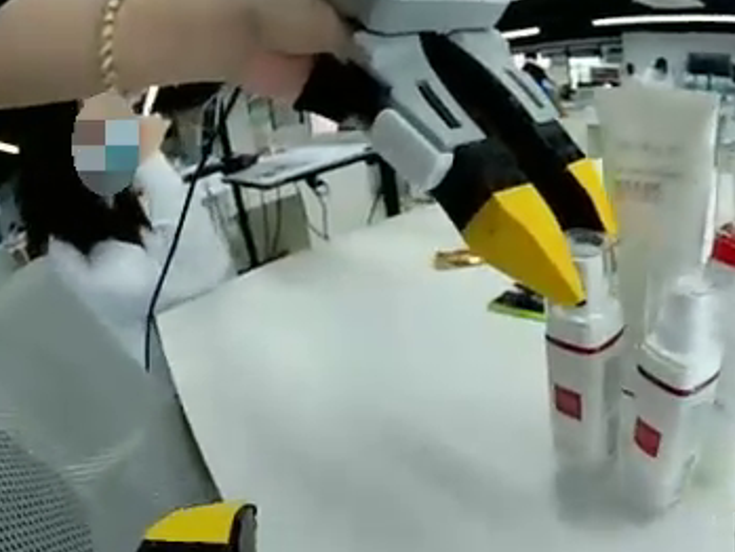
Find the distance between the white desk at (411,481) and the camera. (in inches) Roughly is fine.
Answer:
Its depth is about 9 in.
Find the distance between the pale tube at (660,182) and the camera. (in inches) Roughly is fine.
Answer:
Its depth is about 6 in.
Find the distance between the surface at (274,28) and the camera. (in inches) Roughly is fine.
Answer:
Its depth is about 7 in.
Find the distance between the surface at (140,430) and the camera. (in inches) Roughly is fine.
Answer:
Its depth is about 12 in.
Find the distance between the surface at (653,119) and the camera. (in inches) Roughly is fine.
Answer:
Its depth is about 6 in.
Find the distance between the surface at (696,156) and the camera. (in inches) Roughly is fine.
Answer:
Its depth is about 5 in.
